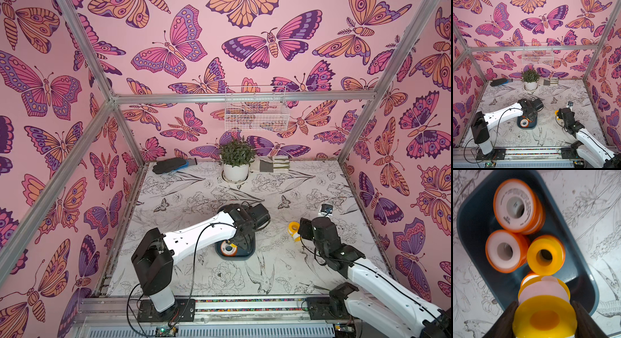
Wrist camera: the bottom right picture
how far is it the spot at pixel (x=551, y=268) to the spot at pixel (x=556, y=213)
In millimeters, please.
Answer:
81 millimeters
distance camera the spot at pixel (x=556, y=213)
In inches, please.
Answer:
5.1 inches
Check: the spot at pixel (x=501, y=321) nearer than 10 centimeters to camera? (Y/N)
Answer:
Y
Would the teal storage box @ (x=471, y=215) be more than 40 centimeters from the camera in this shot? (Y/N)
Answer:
N
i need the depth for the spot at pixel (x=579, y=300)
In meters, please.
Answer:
0.173 meters
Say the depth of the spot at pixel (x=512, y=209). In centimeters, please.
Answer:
16.5 centimeters
